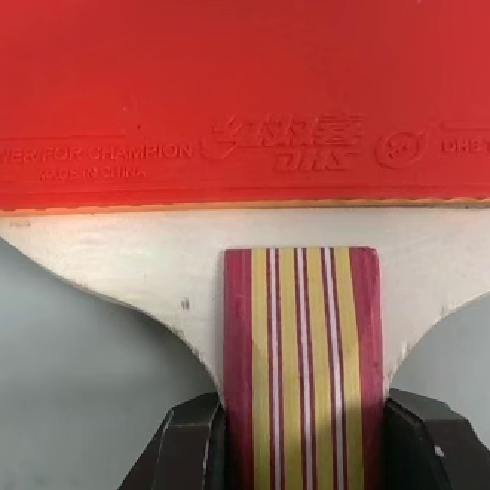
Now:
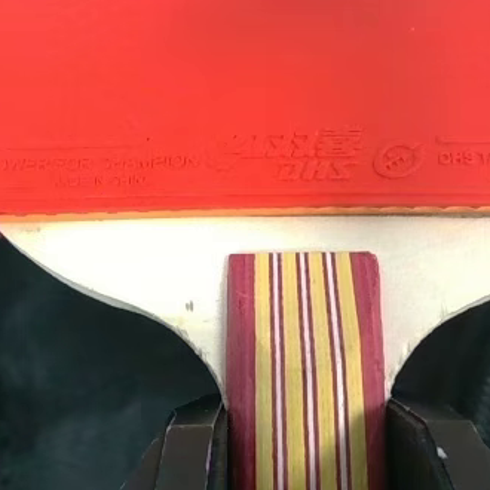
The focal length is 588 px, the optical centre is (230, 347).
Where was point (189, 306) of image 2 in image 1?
moved
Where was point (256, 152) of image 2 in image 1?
moved
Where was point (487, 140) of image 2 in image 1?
moved
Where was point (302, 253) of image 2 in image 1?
moved
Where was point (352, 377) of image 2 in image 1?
moved
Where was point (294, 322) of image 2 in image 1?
moved
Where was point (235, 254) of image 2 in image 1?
moved
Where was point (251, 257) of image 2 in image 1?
moved
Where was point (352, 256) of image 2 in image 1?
moved
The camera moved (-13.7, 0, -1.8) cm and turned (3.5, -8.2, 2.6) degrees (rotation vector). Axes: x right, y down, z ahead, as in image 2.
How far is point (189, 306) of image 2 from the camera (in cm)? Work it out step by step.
Match in image 1: it moved, so can't triangulate
Depth by eye ~ 9.7 cm
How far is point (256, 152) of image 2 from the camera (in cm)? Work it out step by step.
Match in image 1: it moved, so can't triangulate
Depth by eye ~ 9.9 cm
